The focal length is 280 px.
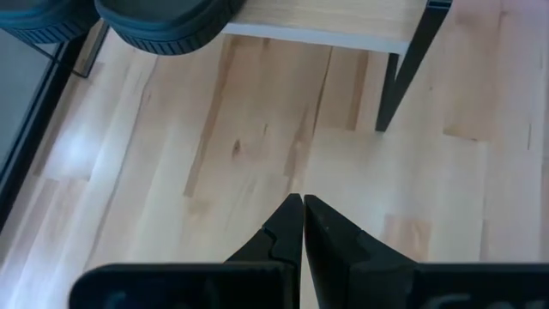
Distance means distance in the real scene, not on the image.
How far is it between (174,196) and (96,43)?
0.27 meters

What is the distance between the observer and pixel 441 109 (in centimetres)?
29.3

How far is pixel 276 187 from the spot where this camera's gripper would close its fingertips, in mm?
194

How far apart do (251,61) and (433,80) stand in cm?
21.2

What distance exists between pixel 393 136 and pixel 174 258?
271 mm

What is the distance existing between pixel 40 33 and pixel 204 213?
0.21 meters

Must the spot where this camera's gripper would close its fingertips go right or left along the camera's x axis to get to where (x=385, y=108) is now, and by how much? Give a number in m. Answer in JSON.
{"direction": "right", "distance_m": 0.085}

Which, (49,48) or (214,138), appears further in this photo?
(49,48)

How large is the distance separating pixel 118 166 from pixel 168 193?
8.0 centimetres

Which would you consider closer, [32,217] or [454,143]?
[454,143]

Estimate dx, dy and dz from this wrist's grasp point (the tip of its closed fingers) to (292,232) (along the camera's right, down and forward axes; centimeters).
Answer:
(-0.6, 0.0, -3.7)

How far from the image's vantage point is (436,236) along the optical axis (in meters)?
0.27

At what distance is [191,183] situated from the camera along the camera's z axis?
32.2 centimetres

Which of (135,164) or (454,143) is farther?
(135,164)

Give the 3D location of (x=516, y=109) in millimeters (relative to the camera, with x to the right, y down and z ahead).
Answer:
(244, -49, 280)

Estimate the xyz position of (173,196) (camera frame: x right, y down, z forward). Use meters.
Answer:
(-0.120, 0.045, 0.322)

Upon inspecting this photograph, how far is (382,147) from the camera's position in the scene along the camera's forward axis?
294 mm

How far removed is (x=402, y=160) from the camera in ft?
0.94

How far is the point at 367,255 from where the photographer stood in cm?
6.0

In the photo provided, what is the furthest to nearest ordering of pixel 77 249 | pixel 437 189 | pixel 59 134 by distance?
1. pixel 59 134
2. pixel 77 249
3. pixel 437 189

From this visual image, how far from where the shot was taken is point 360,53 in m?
0.33

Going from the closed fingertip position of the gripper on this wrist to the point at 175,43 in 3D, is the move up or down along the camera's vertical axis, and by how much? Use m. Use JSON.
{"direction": "up", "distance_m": 0.087}

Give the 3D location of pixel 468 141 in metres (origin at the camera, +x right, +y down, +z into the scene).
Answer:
(0.196, -0.017, 0.280)

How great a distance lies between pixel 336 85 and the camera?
12.61 inches

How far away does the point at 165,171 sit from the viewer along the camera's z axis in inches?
13.05

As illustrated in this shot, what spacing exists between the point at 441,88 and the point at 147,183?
350 millimetres

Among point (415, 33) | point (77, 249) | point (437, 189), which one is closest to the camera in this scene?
point (415, 33)
